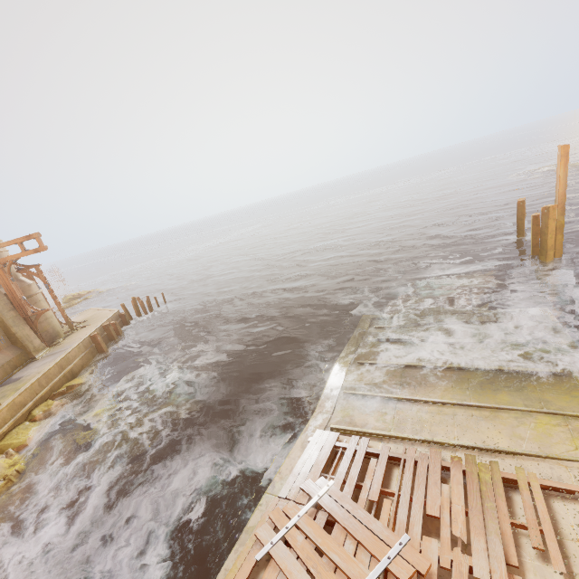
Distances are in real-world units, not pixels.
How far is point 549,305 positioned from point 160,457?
1647 cm

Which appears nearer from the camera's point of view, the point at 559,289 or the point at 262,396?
the point at 262,396

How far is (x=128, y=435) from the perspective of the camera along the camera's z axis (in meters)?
11.0

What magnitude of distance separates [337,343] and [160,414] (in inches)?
328

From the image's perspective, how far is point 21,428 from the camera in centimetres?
1212

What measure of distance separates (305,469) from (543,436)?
5224mm

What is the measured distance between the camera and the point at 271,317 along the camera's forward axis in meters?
19.3

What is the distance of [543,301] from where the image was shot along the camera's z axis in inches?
501

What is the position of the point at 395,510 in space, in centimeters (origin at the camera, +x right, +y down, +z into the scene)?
(197, 411, 538)

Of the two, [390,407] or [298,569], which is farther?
[390,407]

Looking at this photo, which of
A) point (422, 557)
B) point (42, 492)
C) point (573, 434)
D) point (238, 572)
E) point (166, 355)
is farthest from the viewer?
point (166, 355)

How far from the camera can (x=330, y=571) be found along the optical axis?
447cm

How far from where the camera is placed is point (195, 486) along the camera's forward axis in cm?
847

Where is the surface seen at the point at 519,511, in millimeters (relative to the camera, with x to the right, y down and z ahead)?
(4011, 3869, 5043)

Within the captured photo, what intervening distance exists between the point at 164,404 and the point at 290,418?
575cm

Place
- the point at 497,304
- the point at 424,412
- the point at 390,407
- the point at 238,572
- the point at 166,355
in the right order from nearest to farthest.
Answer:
the point at 238,572
the point at 424,412
the point at 390,407
the point at 497,304
the point at 166,355

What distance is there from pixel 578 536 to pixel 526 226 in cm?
2431

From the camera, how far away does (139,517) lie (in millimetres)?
7957

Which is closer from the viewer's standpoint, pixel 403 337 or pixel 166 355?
pixel 403 337

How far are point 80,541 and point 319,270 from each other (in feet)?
73.7

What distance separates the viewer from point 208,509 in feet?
25.2

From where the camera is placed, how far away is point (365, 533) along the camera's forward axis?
4.93 metres

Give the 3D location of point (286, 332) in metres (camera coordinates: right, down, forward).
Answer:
(-0.18, 2.49, 16.75)
